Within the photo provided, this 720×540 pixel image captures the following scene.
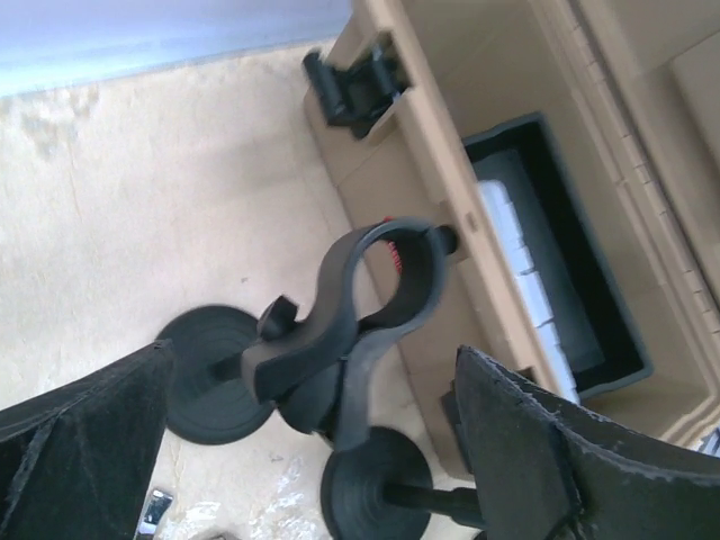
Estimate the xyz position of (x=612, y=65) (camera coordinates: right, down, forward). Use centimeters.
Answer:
(24.4, -19.8, 47.5)

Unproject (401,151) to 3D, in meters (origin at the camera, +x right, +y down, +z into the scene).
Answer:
(0.032, -0.093, 0.383)

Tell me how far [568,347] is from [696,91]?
262 mm

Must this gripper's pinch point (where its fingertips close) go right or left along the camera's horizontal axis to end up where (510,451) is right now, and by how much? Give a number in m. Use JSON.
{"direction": "right", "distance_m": 0.044}

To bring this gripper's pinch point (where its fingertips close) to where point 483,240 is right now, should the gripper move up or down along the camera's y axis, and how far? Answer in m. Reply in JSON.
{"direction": "up", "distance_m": 0.046}

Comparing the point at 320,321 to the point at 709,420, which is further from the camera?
the point at 709,420

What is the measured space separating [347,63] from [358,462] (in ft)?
1.085

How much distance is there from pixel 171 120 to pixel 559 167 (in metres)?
0.376

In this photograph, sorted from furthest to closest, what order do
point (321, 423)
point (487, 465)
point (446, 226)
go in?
point (446, 226)
point (321, 423)
point (487, 465)

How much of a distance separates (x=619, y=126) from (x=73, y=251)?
0.492 meters

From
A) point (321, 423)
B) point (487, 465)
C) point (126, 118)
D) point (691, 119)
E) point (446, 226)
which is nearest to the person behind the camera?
point (487, 465)

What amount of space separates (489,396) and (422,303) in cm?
8.4

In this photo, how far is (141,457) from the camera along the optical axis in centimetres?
11.7

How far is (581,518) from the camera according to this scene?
72mm

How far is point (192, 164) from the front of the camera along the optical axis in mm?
427

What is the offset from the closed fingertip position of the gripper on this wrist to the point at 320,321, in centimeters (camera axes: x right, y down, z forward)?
(-0.2, -0.6, 4.0)

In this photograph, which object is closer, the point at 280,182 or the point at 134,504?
the point at 134,504

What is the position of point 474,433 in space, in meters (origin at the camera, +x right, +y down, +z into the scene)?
(0.029, 0.042, 0.124)

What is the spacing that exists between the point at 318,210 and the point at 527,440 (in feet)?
1.330

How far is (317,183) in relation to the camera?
0.488 metres

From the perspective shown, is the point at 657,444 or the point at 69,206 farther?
the point at 69,206

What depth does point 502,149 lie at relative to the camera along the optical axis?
524 millimetres

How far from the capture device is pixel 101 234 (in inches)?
14.62

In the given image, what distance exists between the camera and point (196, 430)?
355 millimetres

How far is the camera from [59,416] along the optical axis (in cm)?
8.3

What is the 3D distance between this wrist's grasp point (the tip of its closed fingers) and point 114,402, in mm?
60

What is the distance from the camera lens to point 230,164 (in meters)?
0.446
